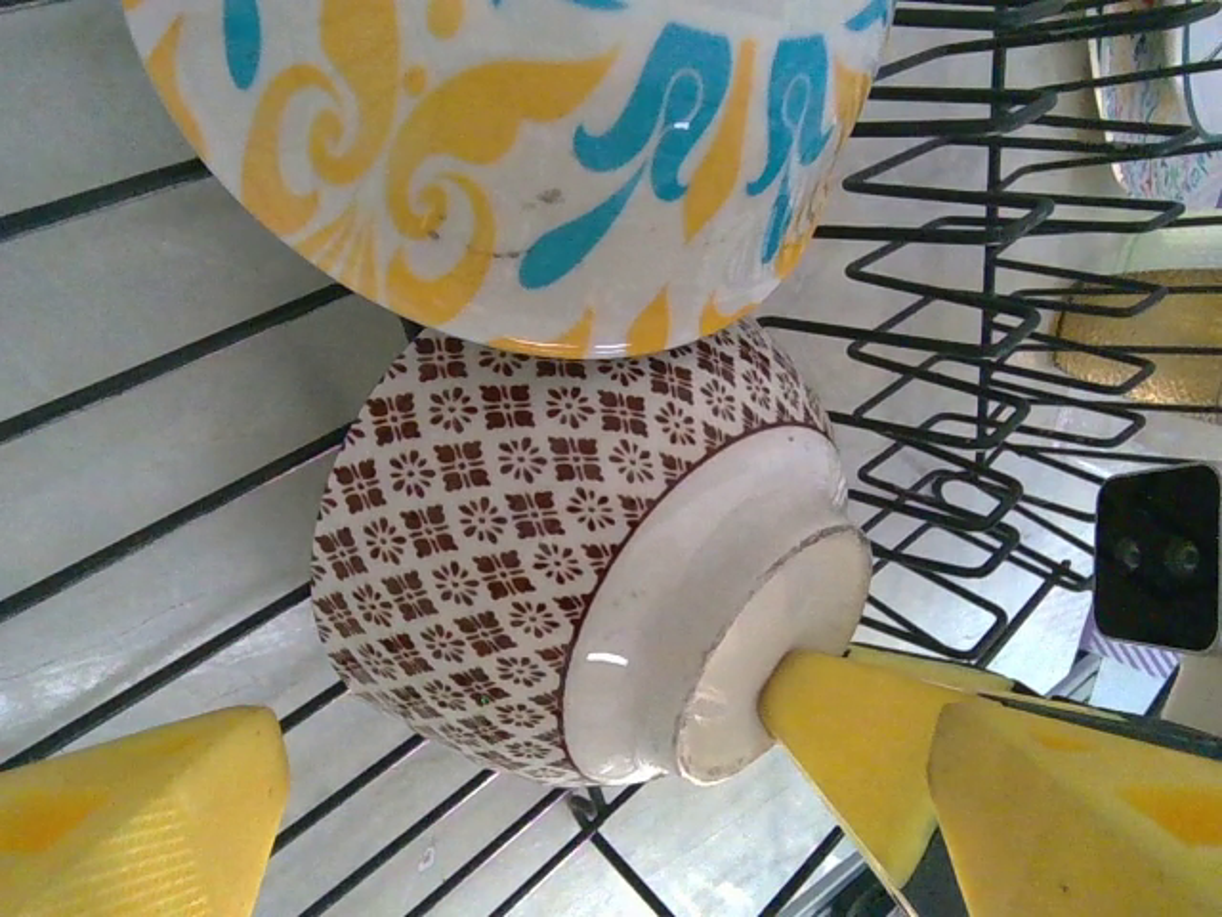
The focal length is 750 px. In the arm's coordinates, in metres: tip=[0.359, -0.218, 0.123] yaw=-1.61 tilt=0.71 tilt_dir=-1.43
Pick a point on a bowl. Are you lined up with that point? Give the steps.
Bowl: at (575, 558)
Spot straight below the gripper: (478, 642)
Gap right in the picture: about 0.013 m
Gap up in the picture: about 0.014 m
Picture right, in the arm's axes = (cos(yaw), sin(yaw)) = (cos(-1.61), sin(-1.61)) = (-0.039, -0.999)
Picture up, in the arm's axes = (-sin(yaw), cos(yaw)) = (0.999, -0.039)
Move = gap right * picture right + gap up * picture up = 0.013 * (-0.039, -0.999) + 0.014 * (0.999, -0.039) = (0.013, -0.014) m
New position = tip + move = (0.359, -0.218) + (0.013, -0.014) = (0.372, -0.232) m
Length of the move = sqrt(0.013^2 + (-0.014)^2) = 0.019 m
Lined up (within 0.02 m)? 0.019 < 0.02, so yes
